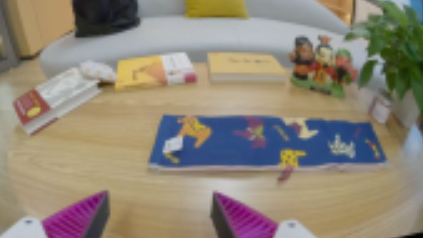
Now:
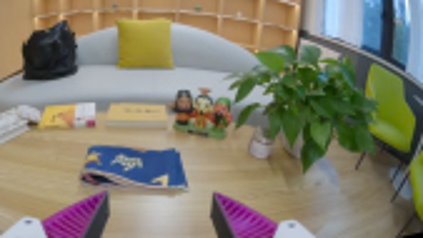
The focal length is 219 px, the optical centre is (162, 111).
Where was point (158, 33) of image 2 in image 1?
out of view
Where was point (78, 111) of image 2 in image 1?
[167, 64]
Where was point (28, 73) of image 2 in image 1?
[82, 30]
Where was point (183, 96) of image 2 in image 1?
[304, 44]
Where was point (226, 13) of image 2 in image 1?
out of view
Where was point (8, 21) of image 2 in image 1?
out of view
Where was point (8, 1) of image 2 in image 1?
out of view
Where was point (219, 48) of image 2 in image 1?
out of view
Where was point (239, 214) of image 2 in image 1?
on the gripper
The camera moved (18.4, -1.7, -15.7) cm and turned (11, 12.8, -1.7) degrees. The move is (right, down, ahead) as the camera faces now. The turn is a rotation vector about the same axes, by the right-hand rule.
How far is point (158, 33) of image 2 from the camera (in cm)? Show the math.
Same point in image 1: out of view, so can't triangulate
Depth ≈ 151.6 cm
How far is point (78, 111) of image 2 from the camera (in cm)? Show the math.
Same point in image 1: (167, 64)
Lens distortion: too large to triangulate
Depth ≈ 75.1 cm
